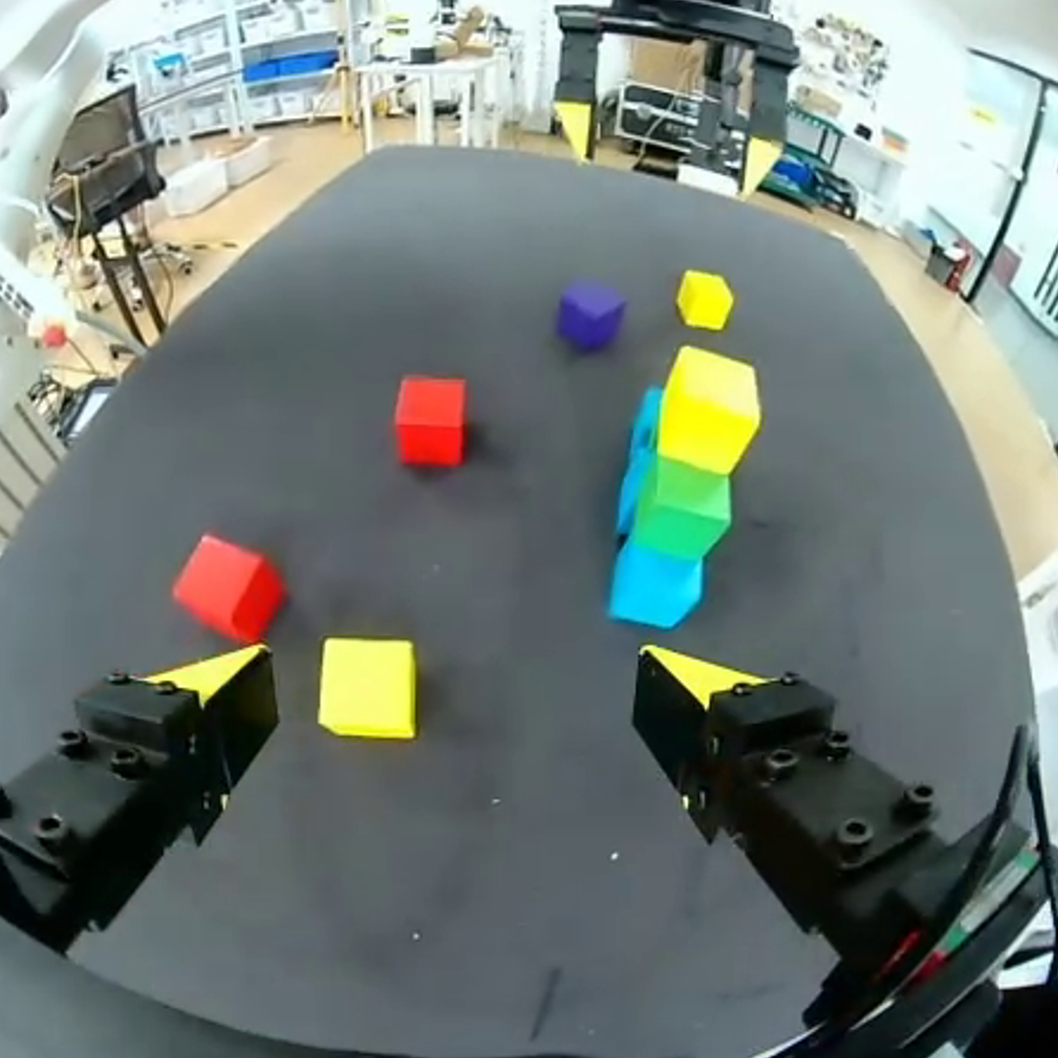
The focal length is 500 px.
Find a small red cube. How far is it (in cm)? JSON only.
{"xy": [428, 413], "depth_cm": 22.9}
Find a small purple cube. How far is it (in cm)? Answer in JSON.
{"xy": [591, 307], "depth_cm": 28.7}
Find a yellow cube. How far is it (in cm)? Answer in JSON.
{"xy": [366, 674], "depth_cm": 15.4}
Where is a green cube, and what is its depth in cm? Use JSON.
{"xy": [682, 520], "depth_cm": 16.7}
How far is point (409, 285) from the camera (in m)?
0.348
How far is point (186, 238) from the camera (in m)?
2.051
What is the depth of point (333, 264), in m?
0.368
